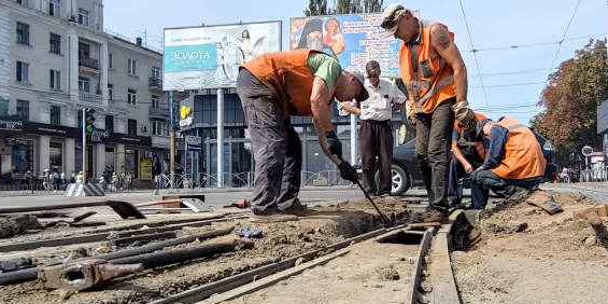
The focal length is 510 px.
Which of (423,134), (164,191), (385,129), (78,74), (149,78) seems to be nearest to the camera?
(423,134)

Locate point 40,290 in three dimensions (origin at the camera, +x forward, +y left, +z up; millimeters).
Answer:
(2149, 1089, -572)

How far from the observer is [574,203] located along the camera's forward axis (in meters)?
4.22

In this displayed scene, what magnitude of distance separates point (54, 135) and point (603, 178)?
120 ft

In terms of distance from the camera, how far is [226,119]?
29.9 metres

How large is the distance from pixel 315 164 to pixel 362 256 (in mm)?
24706

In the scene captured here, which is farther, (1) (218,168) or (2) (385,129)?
(1) (218,168)

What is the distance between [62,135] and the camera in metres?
38.8

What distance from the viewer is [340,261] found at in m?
2.95

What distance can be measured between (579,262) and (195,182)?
27003mm

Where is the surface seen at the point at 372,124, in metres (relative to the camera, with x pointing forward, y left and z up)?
(6.57, -0.90, 0.36)

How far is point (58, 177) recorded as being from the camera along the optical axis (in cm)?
3490

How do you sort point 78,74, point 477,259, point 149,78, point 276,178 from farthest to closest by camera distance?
1. point 149,78
2. point 78,74
3. point 276,178
4. point 477,259

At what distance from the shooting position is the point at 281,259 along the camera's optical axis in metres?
2.93

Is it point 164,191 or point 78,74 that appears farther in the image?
point 78,74

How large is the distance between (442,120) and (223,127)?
2476 cm

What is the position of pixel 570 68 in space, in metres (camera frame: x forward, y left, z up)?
(36.62, -19.79, 6.19)

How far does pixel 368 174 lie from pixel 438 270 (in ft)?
12.6

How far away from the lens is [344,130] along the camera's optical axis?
94.1ft

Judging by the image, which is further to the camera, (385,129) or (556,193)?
(385,129)

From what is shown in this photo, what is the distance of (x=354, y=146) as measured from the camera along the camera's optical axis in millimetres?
26607

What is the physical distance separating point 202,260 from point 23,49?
40254mm

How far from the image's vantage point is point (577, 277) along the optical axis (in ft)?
8.04
